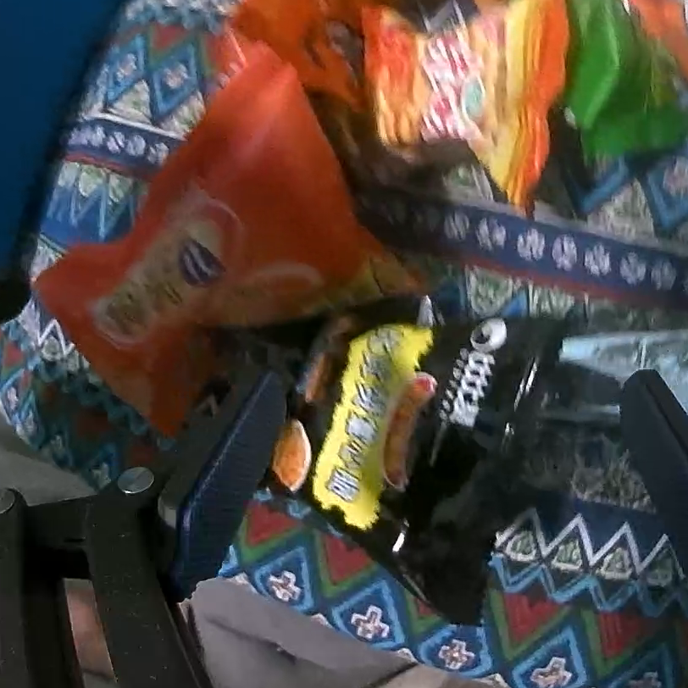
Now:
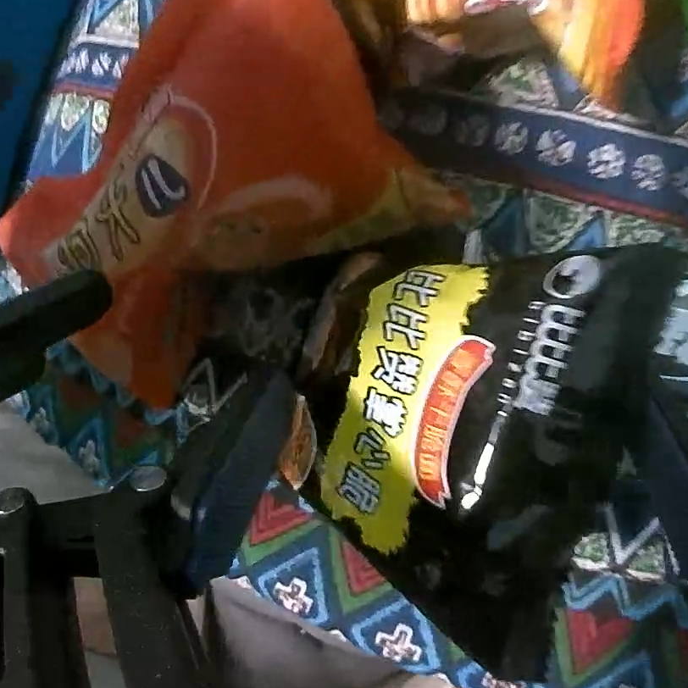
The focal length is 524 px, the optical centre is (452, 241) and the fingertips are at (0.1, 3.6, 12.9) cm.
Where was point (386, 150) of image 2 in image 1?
[361, 240]
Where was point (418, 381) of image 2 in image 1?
[385, 405]
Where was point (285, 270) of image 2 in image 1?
[277, 327]
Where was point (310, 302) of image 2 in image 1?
[298, 352]
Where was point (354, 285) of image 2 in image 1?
[337, 339]
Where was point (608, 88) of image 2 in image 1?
[527, 195]
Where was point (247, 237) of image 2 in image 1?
[257, 302]
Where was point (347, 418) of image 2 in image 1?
[334, 433]
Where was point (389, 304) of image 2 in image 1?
[364, 352]
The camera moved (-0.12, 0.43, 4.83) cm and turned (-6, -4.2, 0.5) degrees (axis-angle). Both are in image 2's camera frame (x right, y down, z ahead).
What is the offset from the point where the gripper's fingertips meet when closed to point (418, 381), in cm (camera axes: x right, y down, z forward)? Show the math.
In image 1: (385, 405)
Lens distortion: too large to triangulate
Estimated depth ≈ 10.1 cm
Right of the camera = (x − centre x) × depth / focal length = (418 − 452) × 10.1 / 524 = -0.7 cm
Down from the camera = (y − centre y) × depth / focal length = (381 − 241) × 10.1 / 524 = 2.7 cm
Offset = (right, down, depth) − fingertips = (-0.7, 2.7, 10.1) − (0.1, 3.6, 12.9) = (-0.8, -0.9, -2.8) cm
Between the fingers? maybe
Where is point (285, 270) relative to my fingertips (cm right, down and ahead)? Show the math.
In image 1: (277, 327)
Lens distortion: too large to triangulate
Estimated depth ≈ 17.3 cm
Right of the camera ≈ -5.7 cm
Down from the camera ≈ 1.0 cm
Offset = (right, down, depth) − fingertips = (-5.7, 1.0, 17.3) − (0.1, 3.6, 12.9) = (-5.8, -2.6, 4.4) cm
Between the fingers? no
